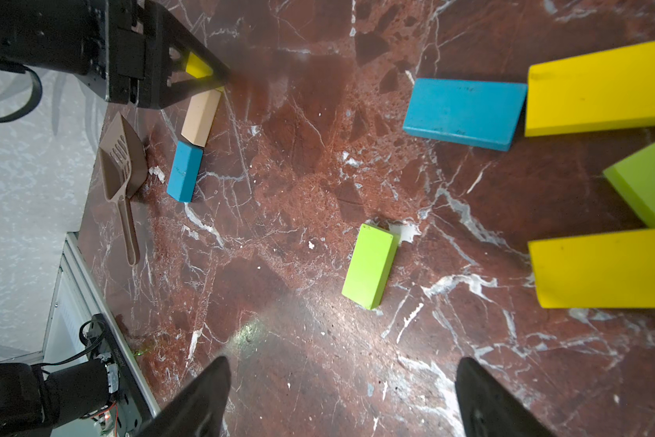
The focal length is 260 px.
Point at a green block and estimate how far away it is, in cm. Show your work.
Location: (375, 248)
Edges: (359, 304), (381, 229)
Size in the image = √((381 - 359)² + (304 - 229)²) = 78 px
Physical size ≈ 5.0 cm
Depth = focal length × physical size / size in the image = 260 × 5.0 / 78 = 16.7 cm
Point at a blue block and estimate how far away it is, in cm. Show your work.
Location: (469, 112)
Edges: (410, 99), (518, 118)
Size in the image = √((518 - 410)² + (118 - 99)²) = 110 px
Physical size ≈ 5.9 cm
Depth = focal length × physical size / size in the image = 260 × 5.9 / 110 = 13.9 cm
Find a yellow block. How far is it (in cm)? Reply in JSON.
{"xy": [642, 85], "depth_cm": 11.3}
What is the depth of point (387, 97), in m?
0.19
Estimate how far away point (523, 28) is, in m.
0.15
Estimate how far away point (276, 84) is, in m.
0.24
